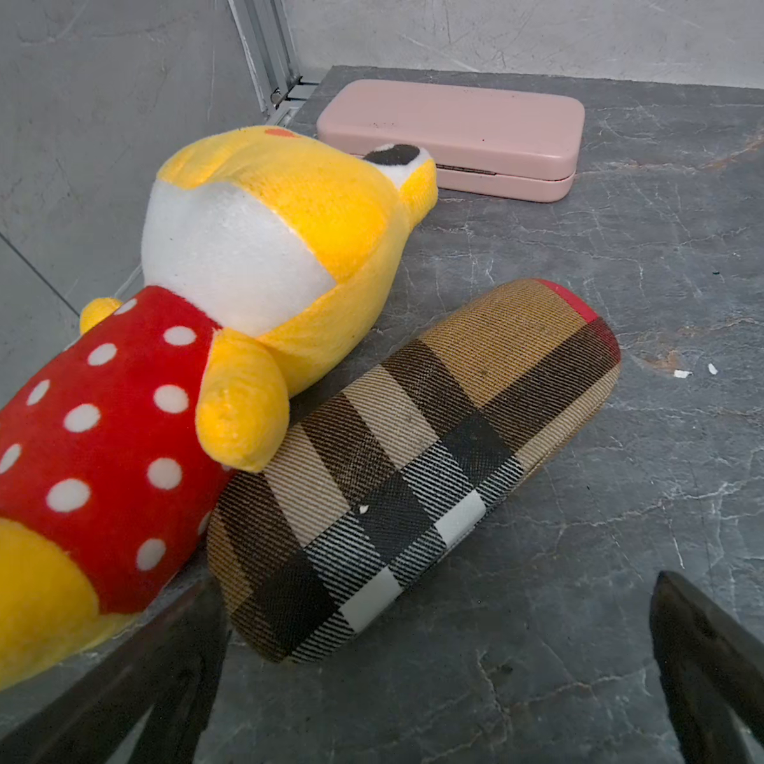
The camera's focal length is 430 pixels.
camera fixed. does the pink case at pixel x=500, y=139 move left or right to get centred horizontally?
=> left
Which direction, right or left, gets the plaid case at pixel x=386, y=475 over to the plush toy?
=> left
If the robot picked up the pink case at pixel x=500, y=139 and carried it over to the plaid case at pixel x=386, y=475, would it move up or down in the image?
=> down
